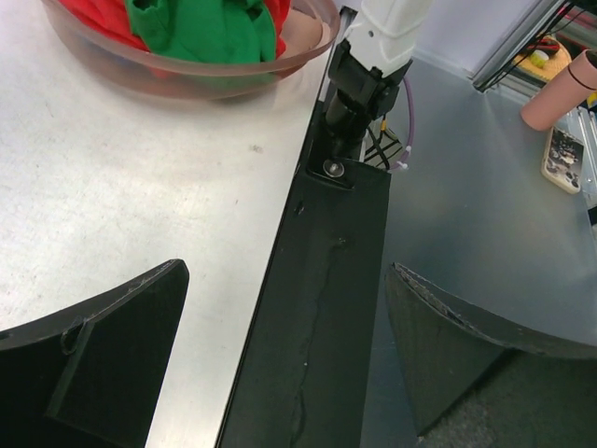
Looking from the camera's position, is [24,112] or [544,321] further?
[544,321]

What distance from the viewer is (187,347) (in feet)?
1.152

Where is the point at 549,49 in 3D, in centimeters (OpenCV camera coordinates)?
(61.7, -43.4, 88.2)

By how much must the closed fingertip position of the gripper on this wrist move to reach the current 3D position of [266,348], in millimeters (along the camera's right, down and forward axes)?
(-26, 105, 222)

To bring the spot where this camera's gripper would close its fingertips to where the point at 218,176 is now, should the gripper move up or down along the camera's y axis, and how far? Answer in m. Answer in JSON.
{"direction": "up", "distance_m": 0.080}

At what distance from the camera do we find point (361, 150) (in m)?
0.527

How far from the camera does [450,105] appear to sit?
65.0 centimetres

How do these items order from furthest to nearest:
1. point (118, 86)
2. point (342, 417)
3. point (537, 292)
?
point (537, 292)
point (118, 86)
point (342, 417)

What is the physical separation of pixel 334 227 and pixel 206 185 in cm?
16.4

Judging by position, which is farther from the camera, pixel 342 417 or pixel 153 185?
pixel 153 185

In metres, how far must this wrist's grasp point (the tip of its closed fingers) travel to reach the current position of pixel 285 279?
0.265

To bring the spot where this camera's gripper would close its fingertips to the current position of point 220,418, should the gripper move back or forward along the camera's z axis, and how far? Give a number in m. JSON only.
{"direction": "forward", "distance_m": 0.183}

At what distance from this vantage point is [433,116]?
622 mm

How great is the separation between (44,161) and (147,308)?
37.2 centimetres

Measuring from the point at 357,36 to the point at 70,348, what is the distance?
398 mm

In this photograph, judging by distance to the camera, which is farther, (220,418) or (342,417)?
(342,417)

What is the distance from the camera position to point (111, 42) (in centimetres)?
35.2

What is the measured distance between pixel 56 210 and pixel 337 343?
0.324 meters

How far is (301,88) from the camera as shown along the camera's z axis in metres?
0.561

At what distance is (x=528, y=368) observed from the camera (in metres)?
0.056

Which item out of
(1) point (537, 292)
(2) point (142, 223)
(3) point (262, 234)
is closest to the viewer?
(2) point (142, 223)

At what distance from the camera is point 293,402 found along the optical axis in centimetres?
35.5

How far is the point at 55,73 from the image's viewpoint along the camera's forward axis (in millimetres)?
446

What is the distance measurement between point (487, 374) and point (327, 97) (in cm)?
54.6

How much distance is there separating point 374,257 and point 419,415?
357 millimetres

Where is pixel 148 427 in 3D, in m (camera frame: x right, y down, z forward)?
(-0.047, 0.063, 0.115)

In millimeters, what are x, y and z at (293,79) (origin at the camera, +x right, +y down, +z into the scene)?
(-5, -229, 564)
